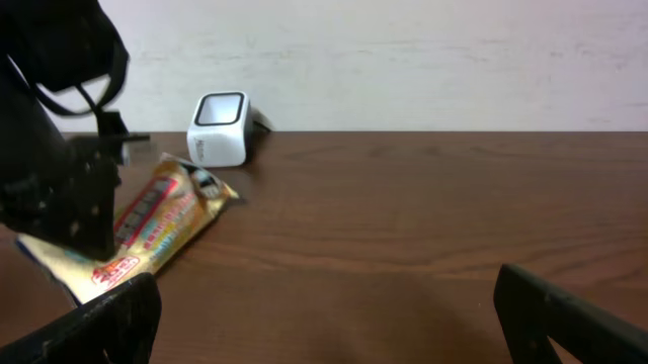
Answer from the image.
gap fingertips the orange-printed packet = 30.7 cm
